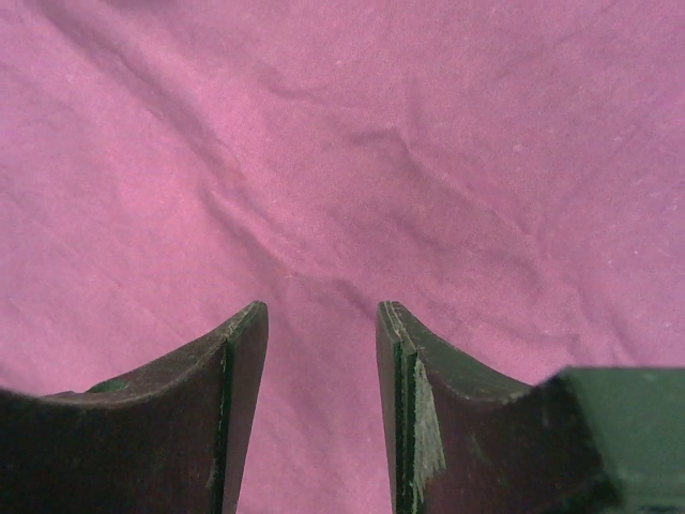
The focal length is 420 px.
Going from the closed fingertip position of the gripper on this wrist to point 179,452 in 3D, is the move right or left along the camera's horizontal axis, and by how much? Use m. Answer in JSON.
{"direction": "left", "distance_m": 0.018}

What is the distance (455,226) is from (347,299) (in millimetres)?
68

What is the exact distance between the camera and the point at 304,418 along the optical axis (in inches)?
9.51

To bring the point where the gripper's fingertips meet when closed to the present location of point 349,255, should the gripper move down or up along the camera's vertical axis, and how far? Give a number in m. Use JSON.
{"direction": "up", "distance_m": 0.020}

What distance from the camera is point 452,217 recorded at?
0.692 ft

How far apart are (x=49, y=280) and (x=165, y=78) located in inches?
5.59

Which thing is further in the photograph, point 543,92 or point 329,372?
point 329,372

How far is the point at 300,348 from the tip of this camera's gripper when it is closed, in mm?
93

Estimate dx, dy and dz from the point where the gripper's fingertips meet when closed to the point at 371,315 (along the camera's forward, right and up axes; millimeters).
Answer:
(76, 23, -12)

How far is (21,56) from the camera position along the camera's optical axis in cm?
23.5

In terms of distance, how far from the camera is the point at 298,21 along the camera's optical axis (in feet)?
0.684

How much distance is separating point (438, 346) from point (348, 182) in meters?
0.133

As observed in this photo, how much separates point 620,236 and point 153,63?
9.94 inches

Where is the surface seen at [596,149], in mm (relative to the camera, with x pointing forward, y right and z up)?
(196, 119, 52)

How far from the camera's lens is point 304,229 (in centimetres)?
22.3

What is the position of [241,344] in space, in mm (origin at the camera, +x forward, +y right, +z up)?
(107, -26, -21)

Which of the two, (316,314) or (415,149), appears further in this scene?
(316,314)

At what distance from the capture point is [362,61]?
207 mm

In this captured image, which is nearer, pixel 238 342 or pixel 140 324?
pixel 238 342

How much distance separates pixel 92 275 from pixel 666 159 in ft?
1.016

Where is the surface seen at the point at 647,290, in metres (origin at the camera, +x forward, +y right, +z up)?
(0.201, 0.147, -0.014)

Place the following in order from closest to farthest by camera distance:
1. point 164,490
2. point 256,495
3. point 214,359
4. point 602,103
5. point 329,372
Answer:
point 164,490, point 214,359, point 602,103, point 329,372, point 256,495

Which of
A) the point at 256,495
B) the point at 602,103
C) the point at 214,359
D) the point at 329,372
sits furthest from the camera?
the point at 256,495

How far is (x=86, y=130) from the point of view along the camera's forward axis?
236mm

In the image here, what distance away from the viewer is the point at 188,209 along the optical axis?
0.234 m

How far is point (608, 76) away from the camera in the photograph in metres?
0.190

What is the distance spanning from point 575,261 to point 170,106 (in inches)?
8.80
